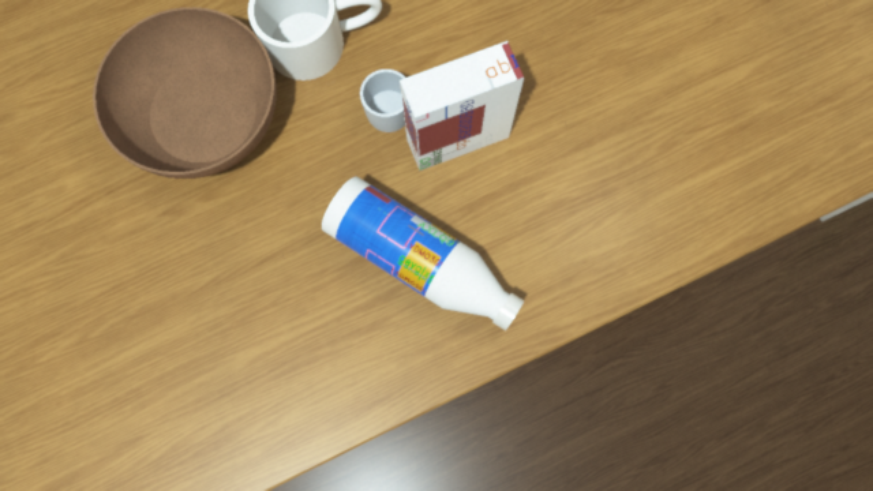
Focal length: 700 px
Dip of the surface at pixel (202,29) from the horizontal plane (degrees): 66 degrees
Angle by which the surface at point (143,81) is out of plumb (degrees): 43 degrees
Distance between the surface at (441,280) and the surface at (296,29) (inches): 12 in
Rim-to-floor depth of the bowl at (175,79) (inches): 2 in
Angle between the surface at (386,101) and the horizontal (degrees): 0 degrees
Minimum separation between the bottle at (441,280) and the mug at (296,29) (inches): 5 in
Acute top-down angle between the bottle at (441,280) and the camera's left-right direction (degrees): 33 degrees
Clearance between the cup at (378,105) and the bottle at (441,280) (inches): 2 in
